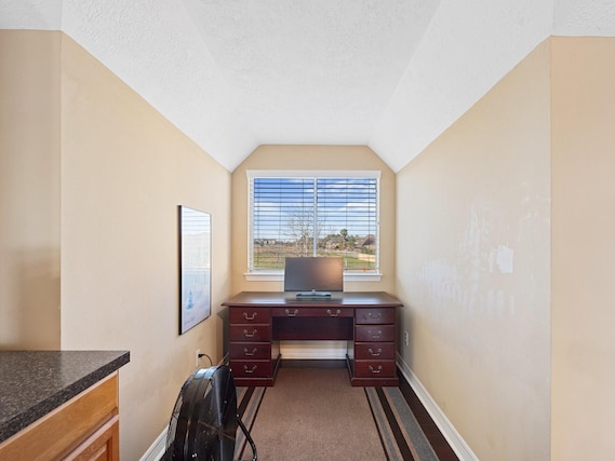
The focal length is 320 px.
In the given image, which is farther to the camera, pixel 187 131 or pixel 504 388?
pixel 187 131

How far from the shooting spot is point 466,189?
199 cm

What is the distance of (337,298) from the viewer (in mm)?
3412

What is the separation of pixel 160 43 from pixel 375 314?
8.79ft

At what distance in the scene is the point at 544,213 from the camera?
1268 mm

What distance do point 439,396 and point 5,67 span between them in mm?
3088

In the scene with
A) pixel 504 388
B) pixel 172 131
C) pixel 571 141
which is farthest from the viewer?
pixel 172 131

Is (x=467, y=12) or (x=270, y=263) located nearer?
(x=467, y=12)

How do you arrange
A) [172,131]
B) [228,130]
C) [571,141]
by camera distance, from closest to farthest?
[571,141] < [172,131] < [228,130]

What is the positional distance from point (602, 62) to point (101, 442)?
7.50ft

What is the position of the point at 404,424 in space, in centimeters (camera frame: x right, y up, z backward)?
(75, -149, -243)

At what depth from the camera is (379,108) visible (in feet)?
9.09

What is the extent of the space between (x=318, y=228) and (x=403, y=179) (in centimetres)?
116

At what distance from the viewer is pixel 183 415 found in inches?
43.6

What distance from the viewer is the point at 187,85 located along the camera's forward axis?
2.04m

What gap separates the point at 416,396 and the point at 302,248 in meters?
1.98

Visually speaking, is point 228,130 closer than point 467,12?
No

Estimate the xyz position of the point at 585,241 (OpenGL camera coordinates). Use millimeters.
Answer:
(1095, -42, -1224)

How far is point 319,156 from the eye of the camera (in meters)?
3.87

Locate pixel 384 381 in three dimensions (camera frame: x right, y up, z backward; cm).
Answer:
(74, -145, -305)

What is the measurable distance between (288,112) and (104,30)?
1698mm

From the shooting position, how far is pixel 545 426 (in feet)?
4.13

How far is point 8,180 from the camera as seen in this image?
1301 mm
